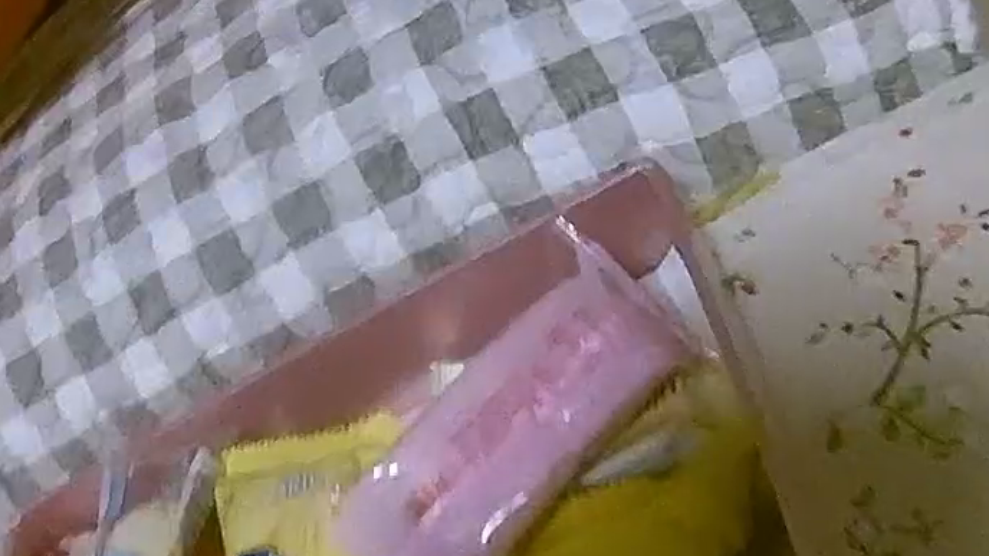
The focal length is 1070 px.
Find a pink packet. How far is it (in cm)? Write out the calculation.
Position in the image: (590, 349)
Edge pixels: (451, 382), (567, 484)
Size in the image = sqrt((567 - 451)^2 + (484 - 382)^2) = 154 px
True size: about 3.7 cm
Depth = focal length * true size / size in the image = 1070 * 3.7 / 154 = 25.7 cm
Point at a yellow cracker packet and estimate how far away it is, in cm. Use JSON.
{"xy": [286, 486], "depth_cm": 27.6}
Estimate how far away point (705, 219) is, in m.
0.307
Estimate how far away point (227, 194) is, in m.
0.333
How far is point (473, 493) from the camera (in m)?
0.247
